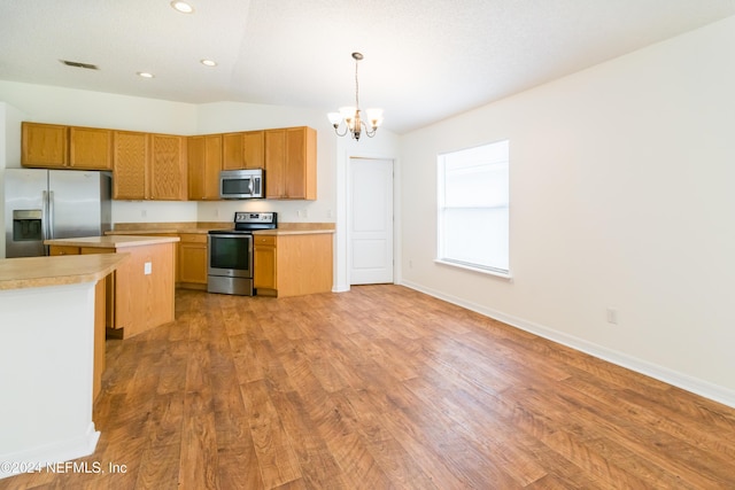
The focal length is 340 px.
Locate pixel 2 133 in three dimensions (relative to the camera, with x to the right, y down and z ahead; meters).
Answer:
(-4.38, -1.34, 4.13)

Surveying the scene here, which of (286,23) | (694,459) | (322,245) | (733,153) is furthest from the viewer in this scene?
(322,245)

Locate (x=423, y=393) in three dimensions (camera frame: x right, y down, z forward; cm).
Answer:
(37, 97, 226)

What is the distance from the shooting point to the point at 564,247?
318 cm

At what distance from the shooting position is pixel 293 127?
4.98 m

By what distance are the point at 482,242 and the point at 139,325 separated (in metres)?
3.81

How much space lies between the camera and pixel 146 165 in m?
5.00

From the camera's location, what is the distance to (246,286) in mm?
4891

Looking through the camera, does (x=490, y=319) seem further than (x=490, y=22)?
Yes

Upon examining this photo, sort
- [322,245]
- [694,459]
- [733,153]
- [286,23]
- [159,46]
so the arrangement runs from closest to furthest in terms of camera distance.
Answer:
[694,459], [733,153], [286,23], [159,46], [322,245]

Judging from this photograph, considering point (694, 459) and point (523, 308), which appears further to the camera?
point (523, 308)

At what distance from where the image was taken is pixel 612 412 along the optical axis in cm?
205

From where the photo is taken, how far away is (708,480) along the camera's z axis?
152 cm

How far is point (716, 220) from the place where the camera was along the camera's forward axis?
2254 mm

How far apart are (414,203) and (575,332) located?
116 inches

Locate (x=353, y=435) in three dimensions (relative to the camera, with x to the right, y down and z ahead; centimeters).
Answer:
(-8, 101, 181)

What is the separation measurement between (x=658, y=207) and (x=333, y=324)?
298 centimetres

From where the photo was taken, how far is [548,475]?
153cm

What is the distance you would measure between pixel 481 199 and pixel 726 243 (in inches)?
90.0

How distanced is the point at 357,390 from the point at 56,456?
1.53m

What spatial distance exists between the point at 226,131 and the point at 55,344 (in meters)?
4.46

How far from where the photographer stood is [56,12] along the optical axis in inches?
113

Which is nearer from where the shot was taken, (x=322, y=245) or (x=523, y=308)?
(x=523, y=308)
